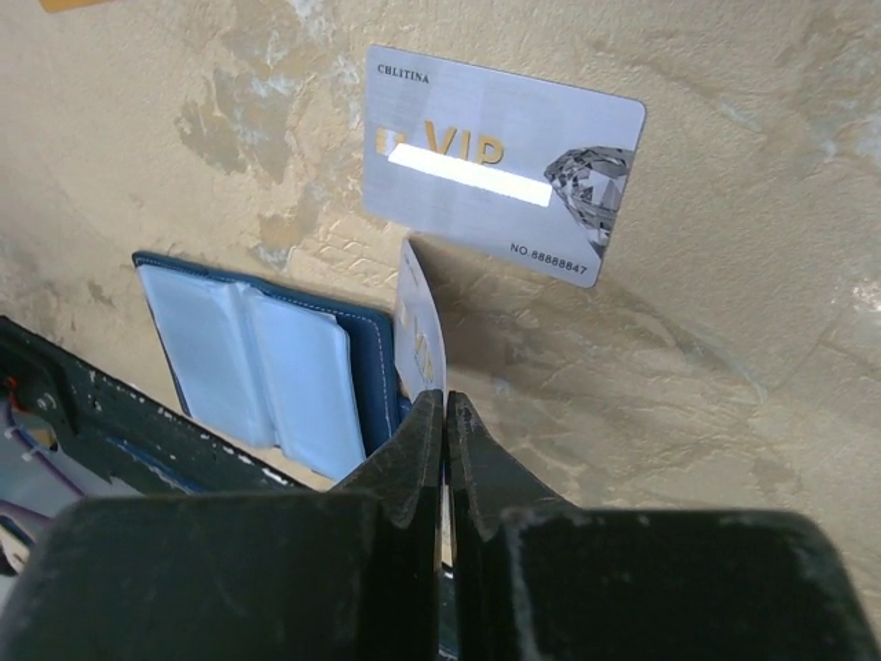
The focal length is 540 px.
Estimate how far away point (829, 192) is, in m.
0.123
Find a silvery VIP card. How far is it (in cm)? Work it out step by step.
Position in the image: (503, 164)
Endpoints: (472, 245), (509, 73)
Size in the image = sqrt((509 - 472)^2 + (245 - 73)^2) = 176 px
True size ≈ 5.2 cm
Distance = focal length * true size / size in the image = 540 * 5.2 / 176 = 16.0 cm
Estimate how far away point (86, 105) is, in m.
0.240
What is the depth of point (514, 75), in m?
0.145
